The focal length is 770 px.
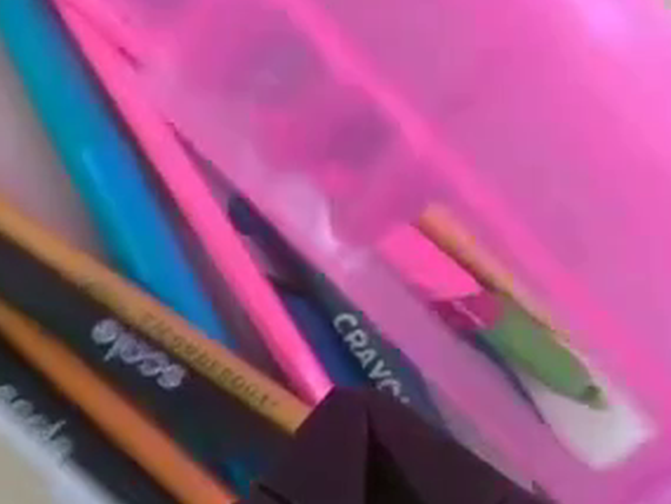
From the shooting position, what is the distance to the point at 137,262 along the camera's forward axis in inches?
5.87

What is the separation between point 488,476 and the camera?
0.077m

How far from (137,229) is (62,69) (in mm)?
37

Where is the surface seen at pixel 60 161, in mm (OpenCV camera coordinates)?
(-60, -20, 163)

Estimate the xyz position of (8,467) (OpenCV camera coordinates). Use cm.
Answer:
(-6.4, 4.2, 14.4)

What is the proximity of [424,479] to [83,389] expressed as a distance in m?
0.080

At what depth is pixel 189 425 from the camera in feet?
0.440

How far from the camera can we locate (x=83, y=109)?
0.505ft

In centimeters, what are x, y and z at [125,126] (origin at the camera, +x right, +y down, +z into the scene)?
(-4.3, -2.6, 15.5)

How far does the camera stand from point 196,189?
14.9 centimetres

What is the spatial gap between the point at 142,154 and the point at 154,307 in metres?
0.034

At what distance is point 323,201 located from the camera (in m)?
0.140

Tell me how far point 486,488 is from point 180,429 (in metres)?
0.075

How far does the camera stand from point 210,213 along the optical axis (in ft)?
0.488

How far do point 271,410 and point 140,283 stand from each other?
0.037 metres

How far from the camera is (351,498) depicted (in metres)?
0.072

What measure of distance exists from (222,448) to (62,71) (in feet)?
0.273

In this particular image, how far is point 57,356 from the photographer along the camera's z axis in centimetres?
13.6
